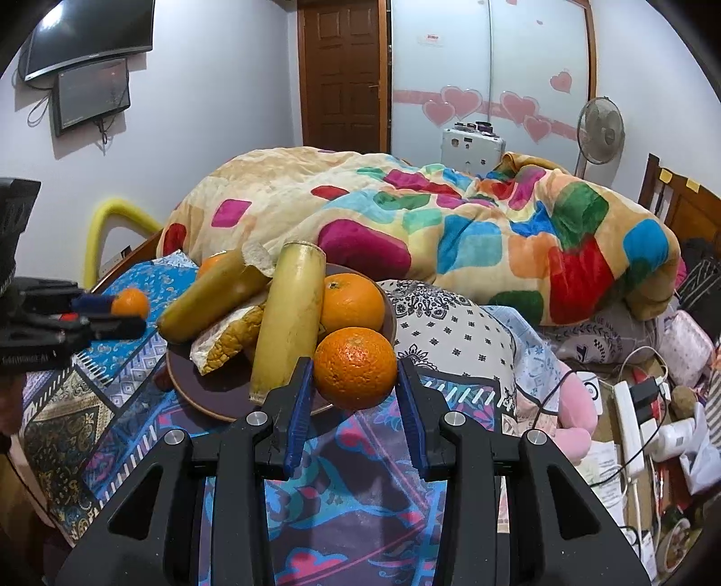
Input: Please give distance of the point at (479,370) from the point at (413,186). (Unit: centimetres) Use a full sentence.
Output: The distance separating the point at (479,370) and the point at (413,186) is roughly 73.8 cm.
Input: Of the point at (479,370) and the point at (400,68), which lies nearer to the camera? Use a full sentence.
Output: Between the point at (400,68) and the point at (479,370), the nearer to the camera turns out to be the point at (479,370).
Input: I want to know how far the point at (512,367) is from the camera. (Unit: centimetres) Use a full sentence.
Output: The camera sees the point at (512,367) at a depth of 21.8 cm.
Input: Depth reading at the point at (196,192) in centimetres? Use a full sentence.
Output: The point at (196,192) is at a depth of 65.5 cm.
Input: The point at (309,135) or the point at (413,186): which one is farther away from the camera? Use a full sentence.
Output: Of the point at (309,135) and the point at (413,186), the one with the larger depth is the point at (309,135).
